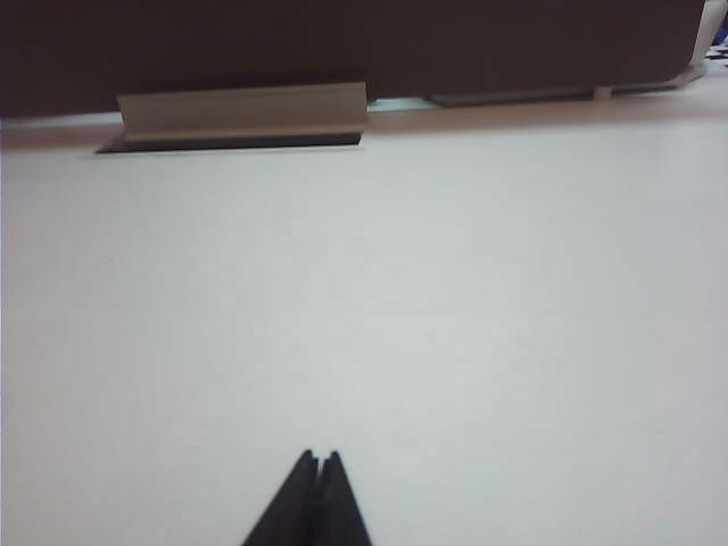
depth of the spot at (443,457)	10.1 in
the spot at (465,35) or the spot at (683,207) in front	The spot at (683,207)
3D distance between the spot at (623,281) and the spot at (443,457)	7.8 in
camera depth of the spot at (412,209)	19.1 in
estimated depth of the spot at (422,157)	23.3 in
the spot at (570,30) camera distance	25.5 in
